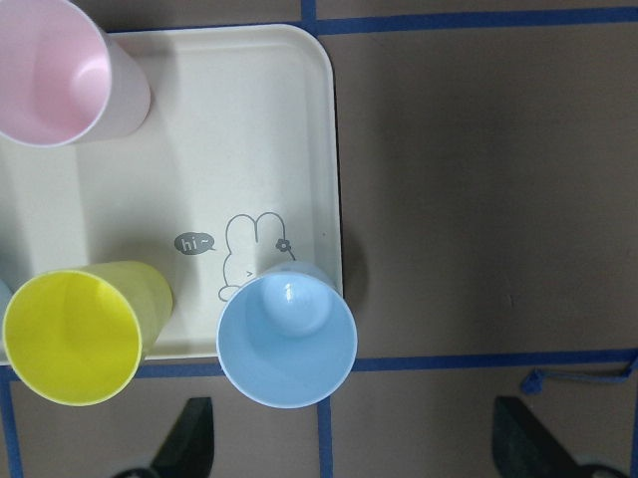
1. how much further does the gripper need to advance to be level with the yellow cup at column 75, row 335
5.3 inches.
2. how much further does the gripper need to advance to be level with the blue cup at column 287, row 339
6.5 inches.
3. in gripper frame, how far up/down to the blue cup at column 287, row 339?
1.2 inches down.
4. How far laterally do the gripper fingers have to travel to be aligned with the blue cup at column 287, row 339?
1.5 inches left.
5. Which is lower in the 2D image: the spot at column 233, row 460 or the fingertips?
The spot at column 233, row 460.
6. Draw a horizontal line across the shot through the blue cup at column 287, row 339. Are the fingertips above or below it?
Below.
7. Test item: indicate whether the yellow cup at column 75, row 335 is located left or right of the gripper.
Left.
